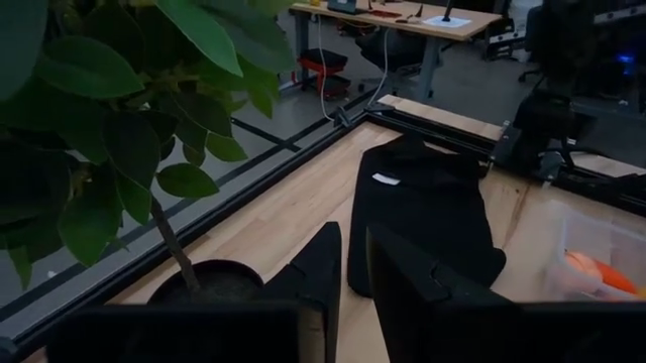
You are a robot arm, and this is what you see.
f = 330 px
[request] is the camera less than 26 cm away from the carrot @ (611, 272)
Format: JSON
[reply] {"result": false}
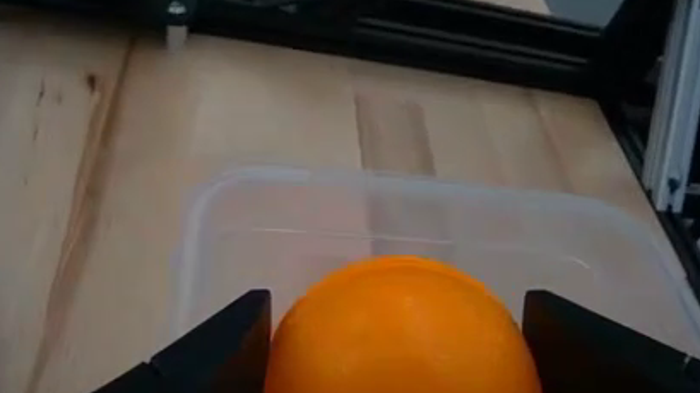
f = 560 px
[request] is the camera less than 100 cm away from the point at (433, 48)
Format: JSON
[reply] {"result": true}
